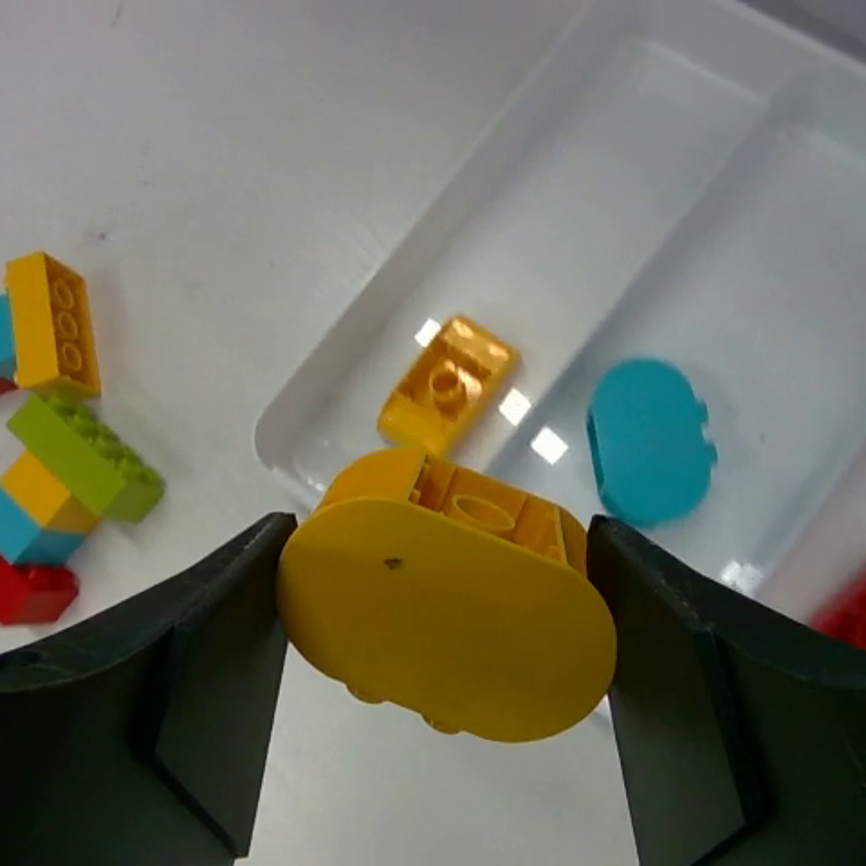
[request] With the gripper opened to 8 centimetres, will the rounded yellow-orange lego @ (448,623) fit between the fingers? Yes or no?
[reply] Yes
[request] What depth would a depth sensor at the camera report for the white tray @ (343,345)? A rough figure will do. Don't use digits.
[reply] Thirty centimetres
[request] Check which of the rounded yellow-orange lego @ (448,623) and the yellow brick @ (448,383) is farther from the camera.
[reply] The yellow brick
